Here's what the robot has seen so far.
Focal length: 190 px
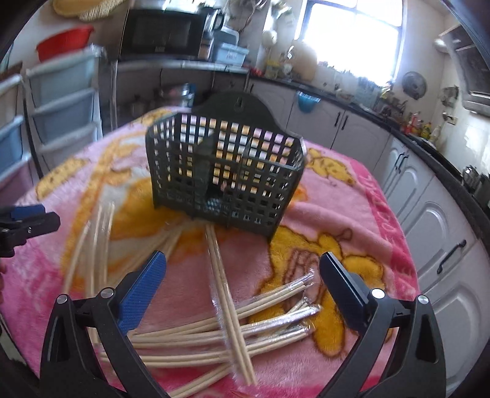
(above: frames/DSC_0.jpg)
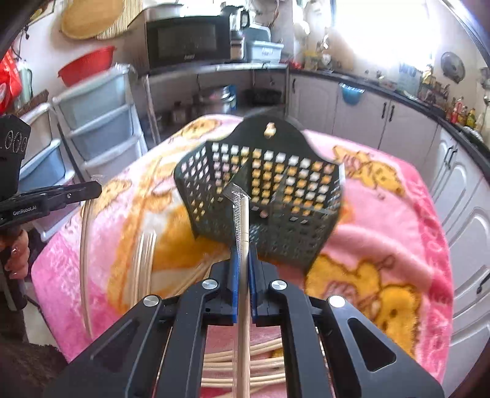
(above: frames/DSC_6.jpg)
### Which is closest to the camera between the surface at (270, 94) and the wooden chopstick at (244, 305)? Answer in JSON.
{"estimate": "wooden chopstick at (244, 305)"}

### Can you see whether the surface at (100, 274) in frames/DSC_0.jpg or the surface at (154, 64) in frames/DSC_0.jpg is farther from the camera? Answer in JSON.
{"estimate": "surface at (154, 64) in frames/DSC_0.jpg"}

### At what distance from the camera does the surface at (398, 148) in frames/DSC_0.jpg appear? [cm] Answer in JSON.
{"estimate_cm": 86.1}

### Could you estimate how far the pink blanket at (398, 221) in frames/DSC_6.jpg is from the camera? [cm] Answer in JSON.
{"estimate_cm": 26.6}

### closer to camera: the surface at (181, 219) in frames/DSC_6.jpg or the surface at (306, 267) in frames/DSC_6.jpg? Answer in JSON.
{"estimate": "surface at (306, 267) in frames/DSC_6.jpg"}

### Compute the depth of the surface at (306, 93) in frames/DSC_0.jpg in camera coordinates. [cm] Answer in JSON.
{"estimate_cm": 121.6}

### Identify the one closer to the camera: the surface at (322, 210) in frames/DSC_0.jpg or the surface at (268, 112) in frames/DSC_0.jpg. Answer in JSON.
{"estimate": "surface at (268, 112) in frames/DSC_0.jpg"}

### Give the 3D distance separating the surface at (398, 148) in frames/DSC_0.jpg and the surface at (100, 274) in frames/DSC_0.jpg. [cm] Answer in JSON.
{"estimate_cm": 141.9}

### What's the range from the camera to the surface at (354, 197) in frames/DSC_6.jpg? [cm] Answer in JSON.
{"estimate_cm": 31.9}

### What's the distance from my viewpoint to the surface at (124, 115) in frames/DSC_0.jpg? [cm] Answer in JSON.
{"estimate_cm": 84.6}

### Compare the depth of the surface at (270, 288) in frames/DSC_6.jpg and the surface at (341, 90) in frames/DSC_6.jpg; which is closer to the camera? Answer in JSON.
{"estimate": "surface at (270, 288) in frames/DSC_6.jpg"}

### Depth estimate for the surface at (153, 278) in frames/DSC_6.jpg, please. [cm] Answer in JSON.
{"estimate_cm": 21.7}

